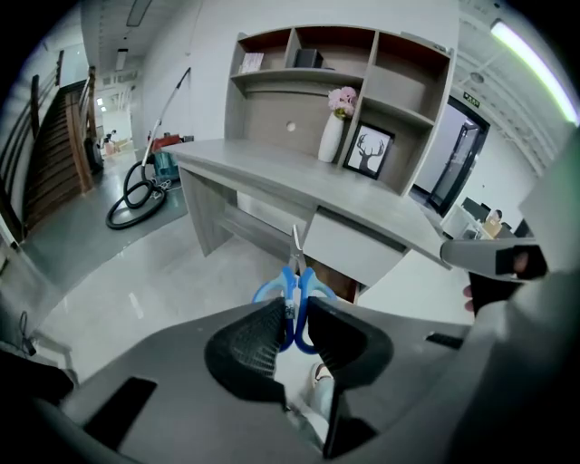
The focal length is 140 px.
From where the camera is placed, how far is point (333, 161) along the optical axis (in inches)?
21.56

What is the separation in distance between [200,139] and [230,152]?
1.039 m

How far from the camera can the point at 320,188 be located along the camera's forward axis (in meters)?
0.263

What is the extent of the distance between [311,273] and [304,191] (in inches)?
6.11

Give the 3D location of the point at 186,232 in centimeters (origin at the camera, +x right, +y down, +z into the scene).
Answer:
(-72.3, 0.7, 79.1)

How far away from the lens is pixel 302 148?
602 mm

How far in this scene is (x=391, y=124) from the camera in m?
0.383

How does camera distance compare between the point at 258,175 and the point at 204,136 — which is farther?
the point at 204,136

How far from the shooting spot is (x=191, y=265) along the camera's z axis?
0.788 m

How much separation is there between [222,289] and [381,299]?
92.2 centimetres

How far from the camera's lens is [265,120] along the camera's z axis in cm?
59.5

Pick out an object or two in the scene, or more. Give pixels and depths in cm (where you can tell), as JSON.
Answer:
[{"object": "grey wooden desk", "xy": [273, 173], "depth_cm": 27.5}, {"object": "scissors", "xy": [296, 284]}, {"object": "drawer", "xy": [349, 247], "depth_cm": 27.5}]

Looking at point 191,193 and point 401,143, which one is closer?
point 401,143

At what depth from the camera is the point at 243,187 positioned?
0.348 meters

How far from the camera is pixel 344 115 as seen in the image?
1.276 ft

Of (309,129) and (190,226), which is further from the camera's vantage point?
(190,226)

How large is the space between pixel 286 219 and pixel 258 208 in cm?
25.0

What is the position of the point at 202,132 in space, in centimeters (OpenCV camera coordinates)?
(-78.6, -85.9, 90.8)
